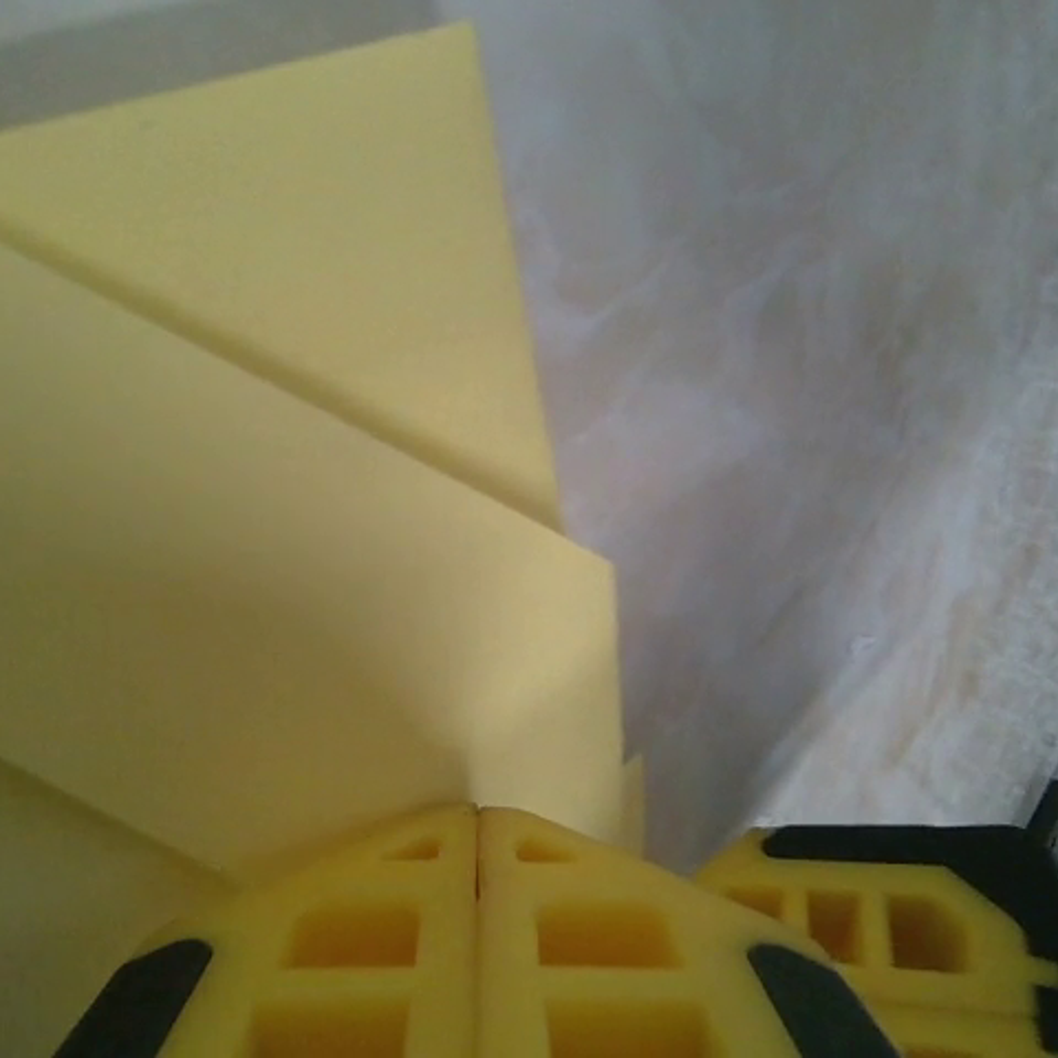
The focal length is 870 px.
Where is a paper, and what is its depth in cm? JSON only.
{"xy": [124, 563], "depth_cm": 6.9}
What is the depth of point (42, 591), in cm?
6.6
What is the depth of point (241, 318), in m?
0.074
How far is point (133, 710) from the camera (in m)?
0.072
